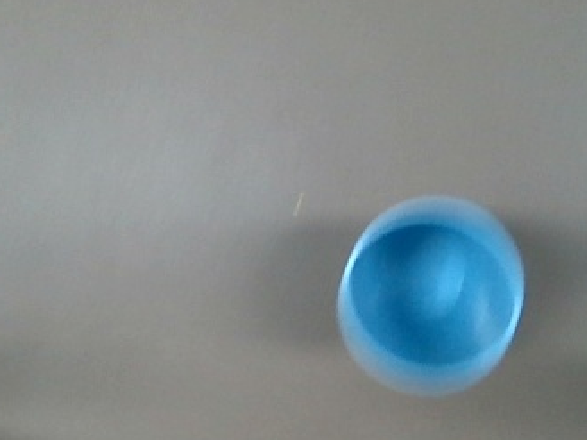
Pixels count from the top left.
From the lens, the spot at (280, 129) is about 42.5 centimetres away.
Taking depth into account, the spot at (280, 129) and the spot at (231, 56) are 5.4 centimetres apart.
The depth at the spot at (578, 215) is 40.3 centimetres.
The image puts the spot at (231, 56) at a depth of 42.9 centimetres.
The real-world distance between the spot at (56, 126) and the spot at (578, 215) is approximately 32.3 centimetres.
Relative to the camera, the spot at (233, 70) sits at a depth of 42.9 centimetres.
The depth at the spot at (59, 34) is 44.4 centimetres.
